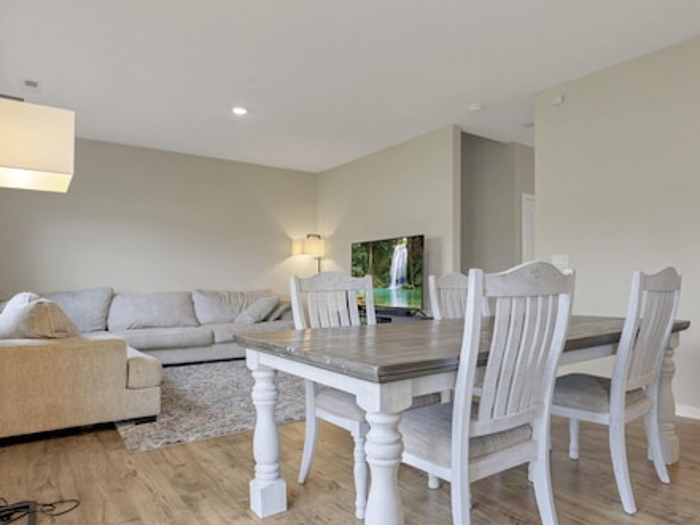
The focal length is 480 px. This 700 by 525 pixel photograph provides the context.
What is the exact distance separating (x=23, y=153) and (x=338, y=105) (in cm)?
305

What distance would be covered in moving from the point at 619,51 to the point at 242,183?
15.6 feet

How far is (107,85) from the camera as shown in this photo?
13.8 feet

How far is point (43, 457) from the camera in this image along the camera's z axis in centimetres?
268

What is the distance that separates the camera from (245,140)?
5.68 metres

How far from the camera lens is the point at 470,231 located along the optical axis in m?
5.43

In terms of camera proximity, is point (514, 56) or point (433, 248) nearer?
point (514, 56)

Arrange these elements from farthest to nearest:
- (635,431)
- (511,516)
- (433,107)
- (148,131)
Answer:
1. (148,131)
2. (433,107)
3. (635,431)
4. (511,516)

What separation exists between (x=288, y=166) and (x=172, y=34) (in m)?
3.55

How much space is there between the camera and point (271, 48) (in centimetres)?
347

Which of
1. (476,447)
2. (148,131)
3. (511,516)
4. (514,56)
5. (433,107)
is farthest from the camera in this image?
(148,131)

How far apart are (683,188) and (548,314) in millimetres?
2393

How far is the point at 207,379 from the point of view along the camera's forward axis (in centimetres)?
451

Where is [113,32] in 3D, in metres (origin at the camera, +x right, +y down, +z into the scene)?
(-1.47, -1.44, 3.34)

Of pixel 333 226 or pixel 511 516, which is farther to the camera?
pixel 333 226

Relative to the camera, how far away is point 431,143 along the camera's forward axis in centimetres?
512

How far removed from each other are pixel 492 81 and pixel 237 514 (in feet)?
11.4

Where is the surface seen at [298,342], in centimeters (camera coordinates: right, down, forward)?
(-17, 28, 172)

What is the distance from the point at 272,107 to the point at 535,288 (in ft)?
12.2

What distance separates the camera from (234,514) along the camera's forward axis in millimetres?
1917

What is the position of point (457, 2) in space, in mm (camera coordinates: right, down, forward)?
(623, -1478, 2786)

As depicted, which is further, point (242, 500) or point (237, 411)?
point (237, 411)

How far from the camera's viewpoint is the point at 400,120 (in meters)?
4.81
